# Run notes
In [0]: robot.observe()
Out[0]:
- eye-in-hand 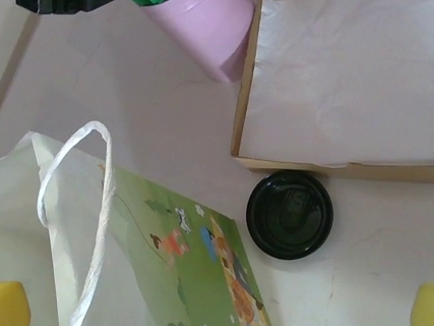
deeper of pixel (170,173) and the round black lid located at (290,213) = pixel (170,173)
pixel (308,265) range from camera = 15.6 in
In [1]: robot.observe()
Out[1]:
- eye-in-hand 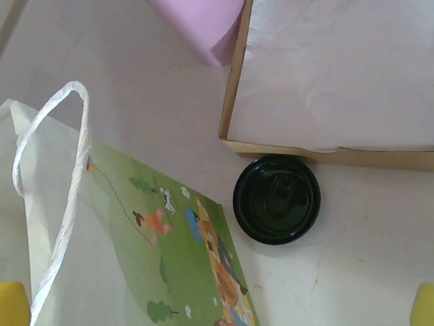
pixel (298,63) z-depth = 16.5 in
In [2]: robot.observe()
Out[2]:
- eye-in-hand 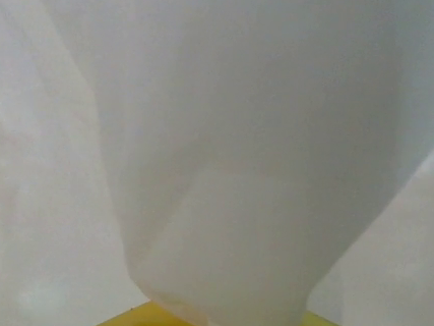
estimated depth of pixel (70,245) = 5.7 in
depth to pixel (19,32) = 5.1 in
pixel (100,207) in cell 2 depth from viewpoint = 5.5 in
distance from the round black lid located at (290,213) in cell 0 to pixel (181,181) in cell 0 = 5.9 in
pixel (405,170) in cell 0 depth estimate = 13.7 in
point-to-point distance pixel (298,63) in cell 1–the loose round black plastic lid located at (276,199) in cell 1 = 5.6 in
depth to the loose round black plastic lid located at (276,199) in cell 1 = 16.1 in
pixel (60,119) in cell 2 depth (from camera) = 5.3 in
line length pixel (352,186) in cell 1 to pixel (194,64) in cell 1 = 10.2 in
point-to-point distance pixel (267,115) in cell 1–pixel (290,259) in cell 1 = 5.8 in
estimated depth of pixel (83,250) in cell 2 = 5.6 in
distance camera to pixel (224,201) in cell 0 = 18.3 in
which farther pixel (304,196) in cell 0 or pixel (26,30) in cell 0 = pixel (26,30) in cell 0
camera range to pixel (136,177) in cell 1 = 11.8 in
